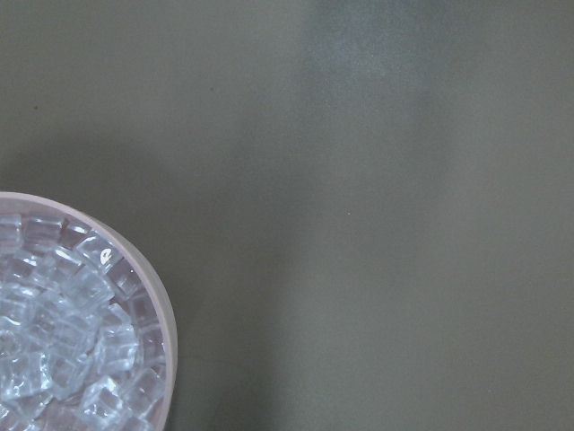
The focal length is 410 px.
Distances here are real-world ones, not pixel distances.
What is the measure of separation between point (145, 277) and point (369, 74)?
0.226 m

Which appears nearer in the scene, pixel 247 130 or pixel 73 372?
pixel 73 372

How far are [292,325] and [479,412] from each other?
16.0cm

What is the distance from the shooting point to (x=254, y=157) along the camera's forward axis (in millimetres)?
329

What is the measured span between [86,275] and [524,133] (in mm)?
337

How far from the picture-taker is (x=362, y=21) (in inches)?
12.94

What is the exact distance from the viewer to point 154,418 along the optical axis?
0.264m

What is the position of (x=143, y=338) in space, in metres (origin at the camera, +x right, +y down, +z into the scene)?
(-0.096, 0.083, 0.277)

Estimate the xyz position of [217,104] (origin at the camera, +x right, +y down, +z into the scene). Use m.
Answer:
(-0.056, -0.087, 0.331)

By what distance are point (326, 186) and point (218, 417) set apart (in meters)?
0.202

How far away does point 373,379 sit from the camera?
1.066 ft

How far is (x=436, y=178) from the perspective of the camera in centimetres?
32.5

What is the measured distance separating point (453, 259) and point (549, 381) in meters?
0.121

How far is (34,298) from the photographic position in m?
0.273

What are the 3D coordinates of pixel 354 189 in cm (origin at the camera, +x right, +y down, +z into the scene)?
(5.2, -1.9, 32.7)

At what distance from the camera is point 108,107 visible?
0.333 metres

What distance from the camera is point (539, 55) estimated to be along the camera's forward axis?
325mm

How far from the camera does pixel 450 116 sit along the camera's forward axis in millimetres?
326

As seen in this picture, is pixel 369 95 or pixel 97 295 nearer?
pixel 97 295

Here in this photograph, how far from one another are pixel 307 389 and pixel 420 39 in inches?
11.41
